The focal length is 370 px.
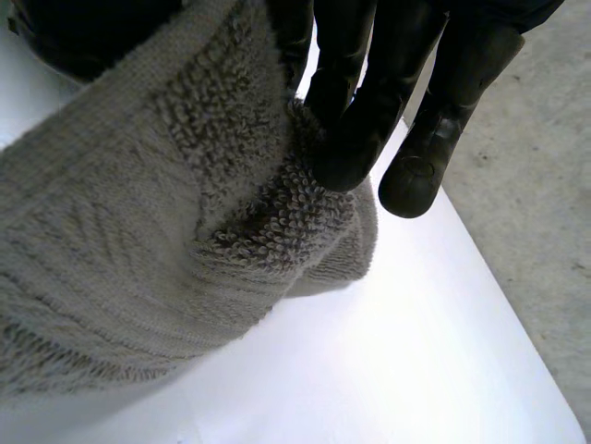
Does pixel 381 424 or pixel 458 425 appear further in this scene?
pixel 458 425

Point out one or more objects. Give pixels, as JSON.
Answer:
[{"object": "towel", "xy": [139, 213]}]

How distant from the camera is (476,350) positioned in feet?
1.337

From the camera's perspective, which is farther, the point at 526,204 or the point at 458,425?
the point at 526,204

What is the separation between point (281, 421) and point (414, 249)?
0.275 meters

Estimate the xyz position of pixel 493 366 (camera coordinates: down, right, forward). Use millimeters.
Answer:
(171, 233, 418)

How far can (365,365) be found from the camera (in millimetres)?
263

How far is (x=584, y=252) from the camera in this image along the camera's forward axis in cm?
50.6

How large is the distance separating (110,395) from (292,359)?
0.105 meters

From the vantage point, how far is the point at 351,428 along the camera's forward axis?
226mm

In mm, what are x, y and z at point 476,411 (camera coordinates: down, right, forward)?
(182, 175, 342)

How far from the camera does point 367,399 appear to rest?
24.9 centimetres

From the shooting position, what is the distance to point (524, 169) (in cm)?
53.5

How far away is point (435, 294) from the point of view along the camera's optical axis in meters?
0.399

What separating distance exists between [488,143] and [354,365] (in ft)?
1.498

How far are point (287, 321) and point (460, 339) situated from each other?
25.2cm

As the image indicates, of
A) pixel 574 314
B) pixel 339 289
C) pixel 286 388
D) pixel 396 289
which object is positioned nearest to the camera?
pixel 286 388

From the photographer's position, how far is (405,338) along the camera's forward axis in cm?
31.7
